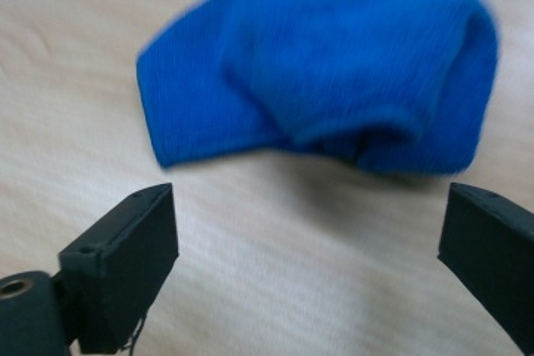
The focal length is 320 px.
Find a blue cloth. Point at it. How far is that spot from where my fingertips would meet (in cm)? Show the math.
Where the fingertips would meet: at (306, 196), depth ~ 11.2 cm
Blue cloth: at (347, 79), depth ~ 13.0 cm
Ahead = object depth - fingertip depth = 13.0 - 11.2 = 1.8 cm
Right of the fingertips ~ 1.8 cm
Down from the fingertips ~ -4.6 cm
Straight-line distance = sqrt(ahead**2 + right**2 + down**2) = sqrt(1.8**2 + 1.8**2 + (-4.6)**2) = 5.3 cm
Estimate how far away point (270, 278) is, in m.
0.169
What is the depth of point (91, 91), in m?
0.224
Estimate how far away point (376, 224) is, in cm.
17.9
